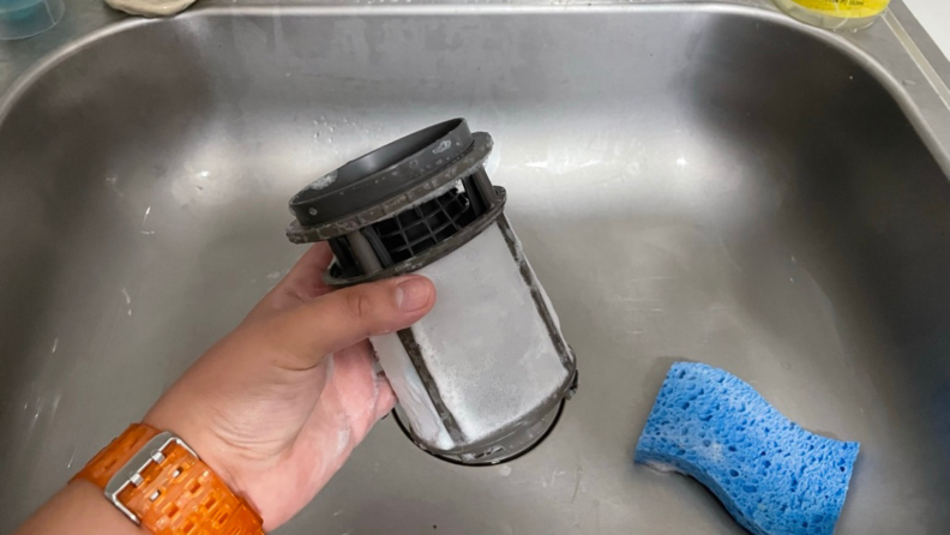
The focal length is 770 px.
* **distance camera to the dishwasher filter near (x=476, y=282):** 0.283m
